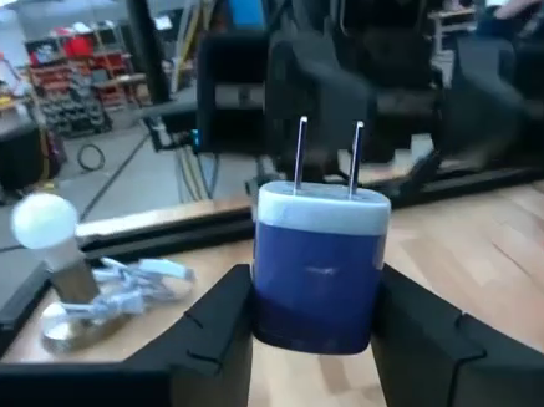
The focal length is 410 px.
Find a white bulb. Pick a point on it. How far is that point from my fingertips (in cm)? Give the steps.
Where the fingertips would meet: at (313, 278), depth: about 11.0 cm
White bulb: at (44, 212), depth: about 38.4 cm
Ahead = object depth - fingertip depth = 38.4 - 11.0 = 27.4 cm
Right of the fingertips: about -23.2 cm
Down from the fingertips: about -1.4 cm
Distance = sqrt(ahead^2 + right^2 + down^2) = sqrt(27.4^2 + (-23.2)^2 + (-1.4)^2) = 35.9 cm
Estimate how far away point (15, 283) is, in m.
2.33
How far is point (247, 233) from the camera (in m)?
0.56
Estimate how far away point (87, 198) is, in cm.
327.6
